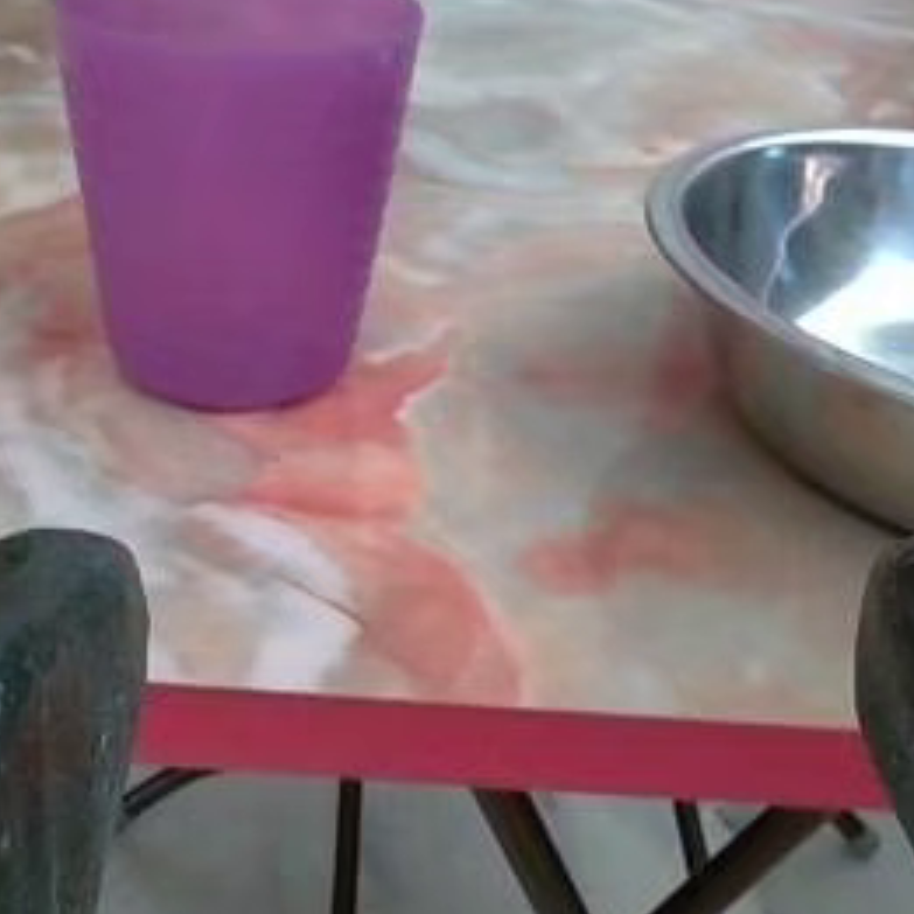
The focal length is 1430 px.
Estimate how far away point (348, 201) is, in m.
0.289
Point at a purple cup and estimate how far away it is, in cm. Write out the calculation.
Position in the image: (194, 134)
Edges: (82, 183), (390, 183)
Span in the image = 390 − 82 = 308 px
Physical span ≈ 6.3 cm
Distance from the camera = focal length × physical span / span in the image = 1430 × 6.3 / 308 = 29.2 cm
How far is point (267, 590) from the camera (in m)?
0.258
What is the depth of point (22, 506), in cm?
27.4
